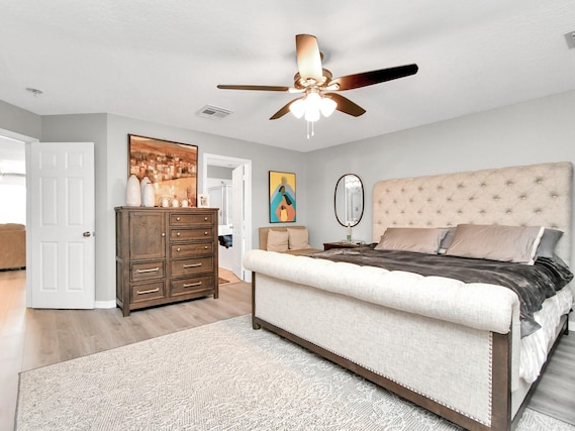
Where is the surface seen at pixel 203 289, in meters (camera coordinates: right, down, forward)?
(-1.12, 0.98, 3.90)

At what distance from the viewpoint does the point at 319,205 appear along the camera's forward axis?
5499mm

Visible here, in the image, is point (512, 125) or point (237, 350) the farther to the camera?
point (512, 125)

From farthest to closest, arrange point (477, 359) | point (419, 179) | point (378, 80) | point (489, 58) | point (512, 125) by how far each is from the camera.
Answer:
point (419, 179) → point (512, 125) → point (489, 58) → point (378, 80) → point (477, 359)

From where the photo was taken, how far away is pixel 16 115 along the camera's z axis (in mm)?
3245

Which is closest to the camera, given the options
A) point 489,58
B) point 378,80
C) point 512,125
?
point 378,80

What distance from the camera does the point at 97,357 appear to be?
230 centimetres

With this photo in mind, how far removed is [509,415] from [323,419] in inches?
34.4

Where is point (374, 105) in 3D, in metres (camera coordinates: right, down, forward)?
(0.96, -1.22, 3.33)

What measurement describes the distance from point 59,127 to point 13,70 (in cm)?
124

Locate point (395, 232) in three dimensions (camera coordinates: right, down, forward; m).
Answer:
(1.32, 0.21, 3.69)

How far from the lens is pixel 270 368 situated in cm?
215

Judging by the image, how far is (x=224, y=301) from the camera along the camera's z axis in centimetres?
387

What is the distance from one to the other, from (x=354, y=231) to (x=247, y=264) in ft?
8.48

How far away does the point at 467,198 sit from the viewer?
11.6 ft

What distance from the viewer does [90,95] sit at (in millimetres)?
2973

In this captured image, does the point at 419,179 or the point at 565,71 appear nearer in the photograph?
the point at 565,71

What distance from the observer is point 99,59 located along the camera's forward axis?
2286 millimetres

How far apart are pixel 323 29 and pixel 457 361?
82.4 inches

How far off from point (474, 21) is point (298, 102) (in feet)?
3.96

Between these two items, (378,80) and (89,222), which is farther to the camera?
(89,222)

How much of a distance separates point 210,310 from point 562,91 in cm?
434

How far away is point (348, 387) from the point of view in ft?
6.36
